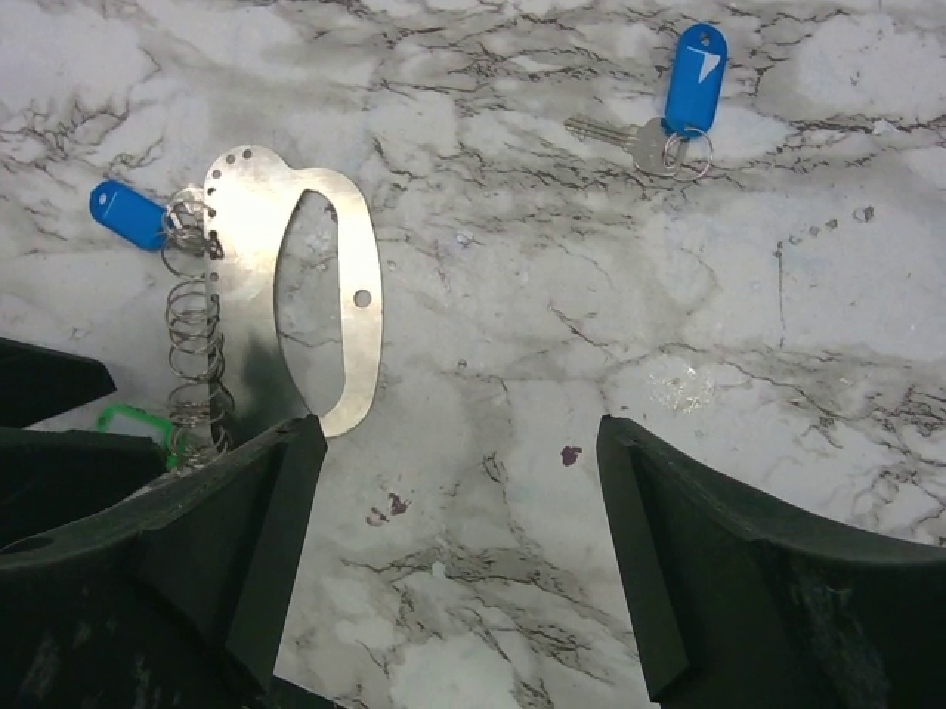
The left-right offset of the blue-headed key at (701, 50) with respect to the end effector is 10 cm right.
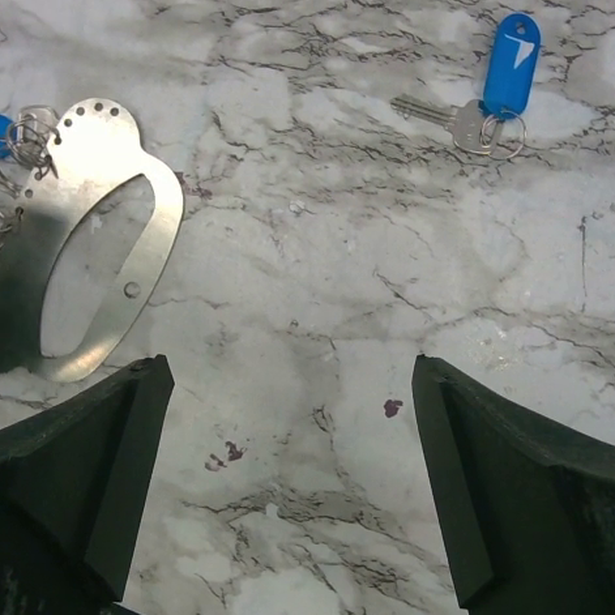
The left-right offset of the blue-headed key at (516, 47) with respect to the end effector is 10 cm right.
